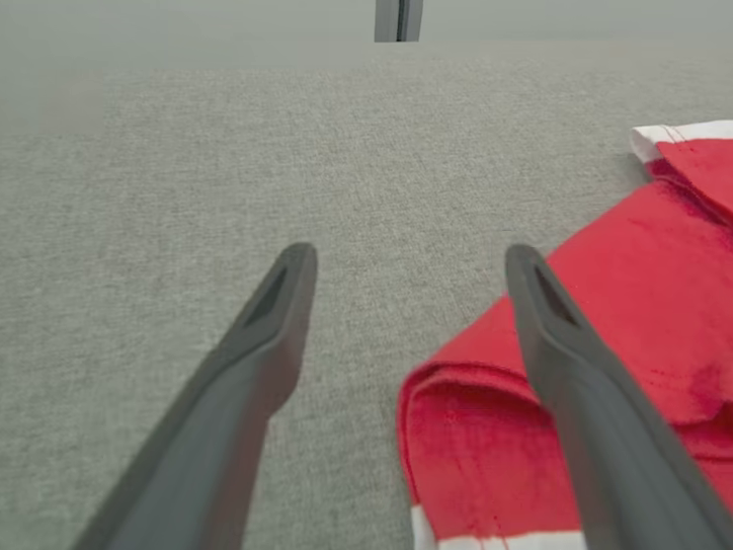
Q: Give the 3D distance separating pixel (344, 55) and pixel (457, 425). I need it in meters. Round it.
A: 0.24 m
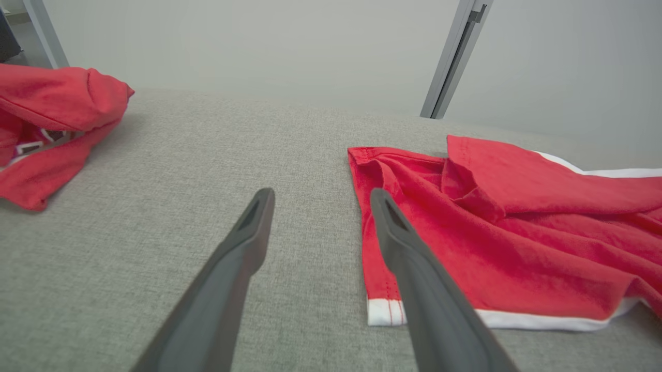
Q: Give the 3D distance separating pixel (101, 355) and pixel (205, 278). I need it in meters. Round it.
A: 0.11 m
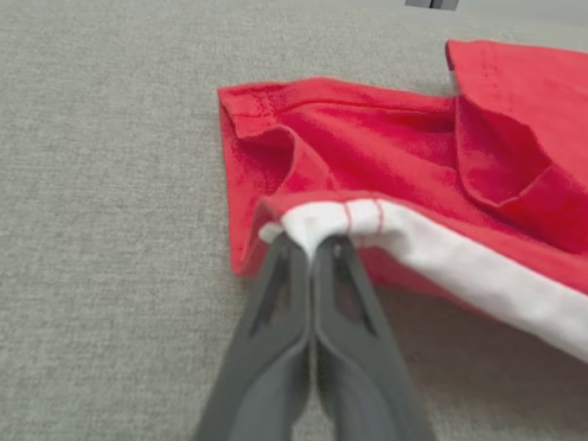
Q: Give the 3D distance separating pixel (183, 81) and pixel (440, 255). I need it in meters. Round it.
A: 0.16 m
